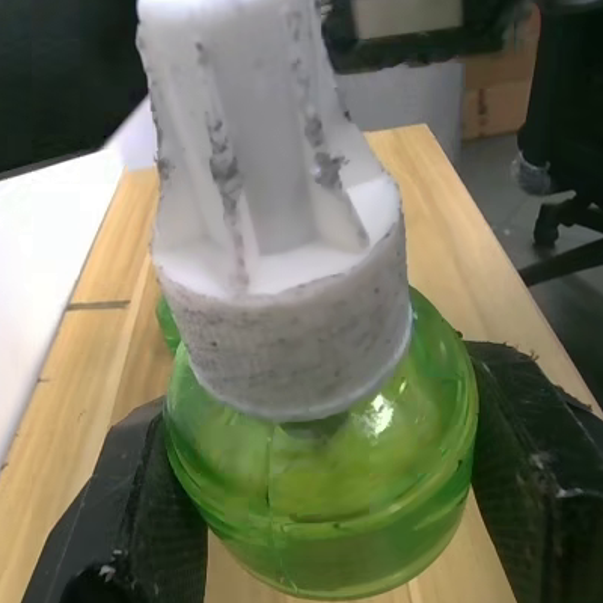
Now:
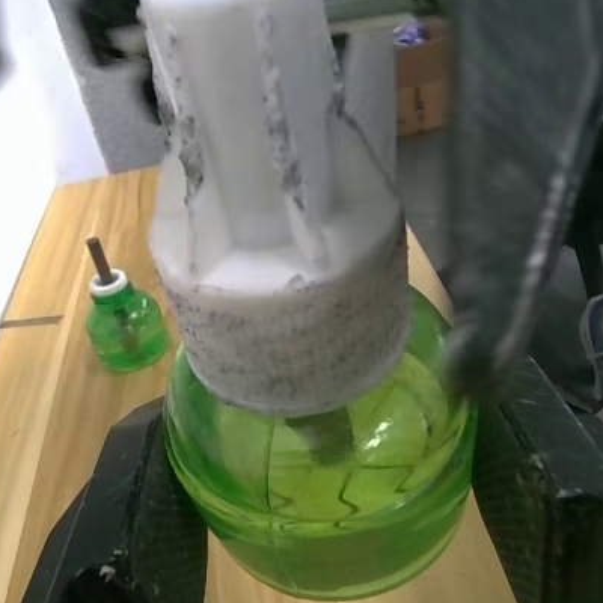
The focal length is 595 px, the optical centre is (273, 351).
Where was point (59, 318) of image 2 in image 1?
[126, 303]
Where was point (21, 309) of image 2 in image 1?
[89, 293]
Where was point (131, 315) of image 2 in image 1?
hidden
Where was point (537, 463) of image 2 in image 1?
on the gripper
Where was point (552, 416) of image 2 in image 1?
on the gripper
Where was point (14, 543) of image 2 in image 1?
hidden
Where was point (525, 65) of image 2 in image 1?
out of view
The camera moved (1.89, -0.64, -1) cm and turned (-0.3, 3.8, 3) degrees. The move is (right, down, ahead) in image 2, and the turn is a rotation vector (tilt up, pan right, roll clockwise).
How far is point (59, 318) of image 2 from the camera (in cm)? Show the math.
Same point in image 1: (126, 303)
Lens distortion: small
With the camera's turn undone = (126, 303) rotated by (0.3, -3.8, -3) degrees = (81, 308)
Disparity in x = 81 - 59 = 22 px
Pixels from centre = 81 - 273 = -192 px
Depth = (focal length · move right - pixels from centre · move ahead) / disparity = (595 · 1.89 - (-192) · (-1)) / 22 = (1124.55 - 192) / 22 = 932.55 / 22 = 42.4 cm
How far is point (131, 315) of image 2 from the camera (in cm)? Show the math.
Same point in image 1: hidden, so can't triangulate
Depth by eye ≈ 34.5 cm
